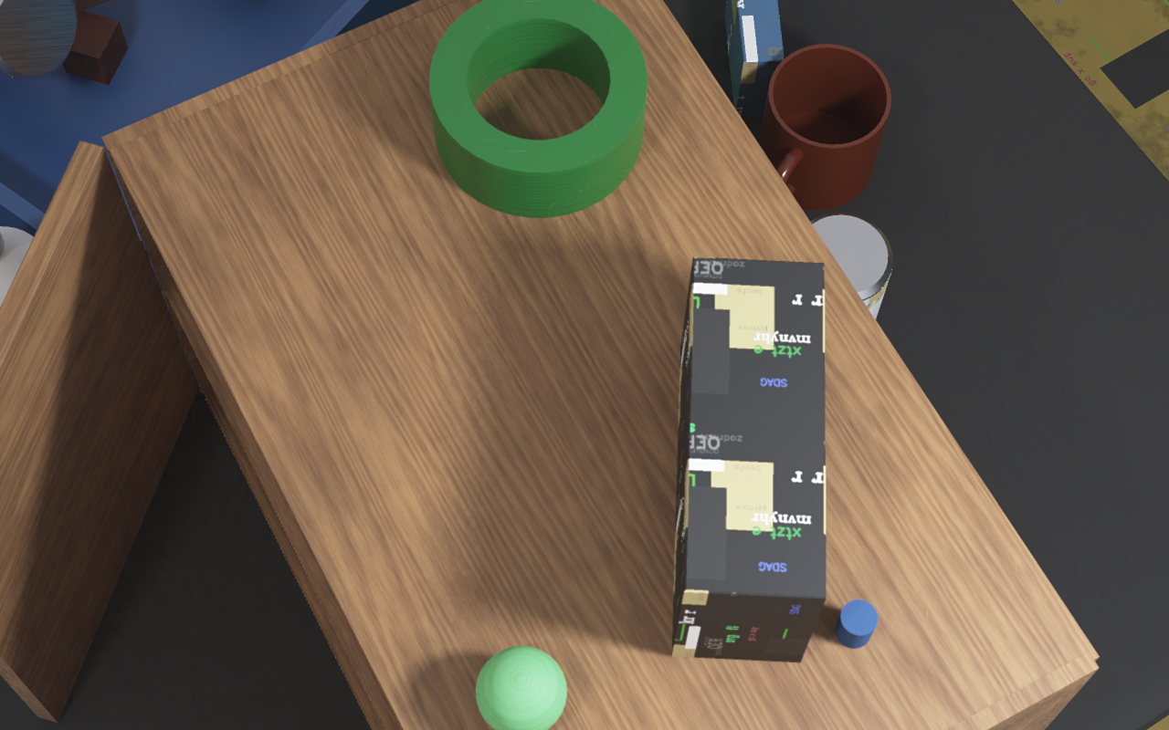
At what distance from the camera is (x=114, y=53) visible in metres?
1.476

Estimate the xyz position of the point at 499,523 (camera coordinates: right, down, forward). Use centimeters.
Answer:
(-4.3, 7.9, 99.9)

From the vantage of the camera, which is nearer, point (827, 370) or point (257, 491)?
point (827, 370)

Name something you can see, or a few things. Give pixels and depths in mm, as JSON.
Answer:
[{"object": "box", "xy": [753, 51], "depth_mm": 1420}, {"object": "cube", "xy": [96, 48], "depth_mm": 1455}]

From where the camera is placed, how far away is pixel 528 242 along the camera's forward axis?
3.498ft

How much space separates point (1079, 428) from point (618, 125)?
499 mm

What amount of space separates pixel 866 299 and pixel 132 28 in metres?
0.602

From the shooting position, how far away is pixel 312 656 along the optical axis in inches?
51.37

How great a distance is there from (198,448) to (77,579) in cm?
15.5

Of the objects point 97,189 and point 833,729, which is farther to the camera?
point 97,189

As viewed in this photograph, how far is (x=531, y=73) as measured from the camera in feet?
3.646

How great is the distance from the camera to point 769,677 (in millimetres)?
968

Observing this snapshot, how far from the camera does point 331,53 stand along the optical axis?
111.4cm

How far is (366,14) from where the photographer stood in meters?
1.442

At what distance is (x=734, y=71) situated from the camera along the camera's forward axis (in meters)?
1.472

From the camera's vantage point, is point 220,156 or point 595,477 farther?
point 220,156

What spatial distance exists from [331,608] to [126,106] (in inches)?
19.95

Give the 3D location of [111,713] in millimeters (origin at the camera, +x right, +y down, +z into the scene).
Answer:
(-304, 224, 1287)
